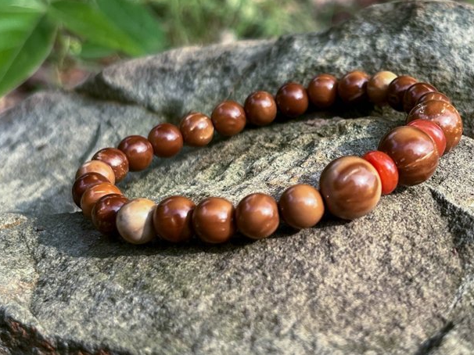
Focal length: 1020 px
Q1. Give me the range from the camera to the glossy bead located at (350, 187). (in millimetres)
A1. 185 mm

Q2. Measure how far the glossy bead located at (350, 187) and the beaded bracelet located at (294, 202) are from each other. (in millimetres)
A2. 11 mm

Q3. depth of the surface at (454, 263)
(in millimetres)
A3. 184 mm

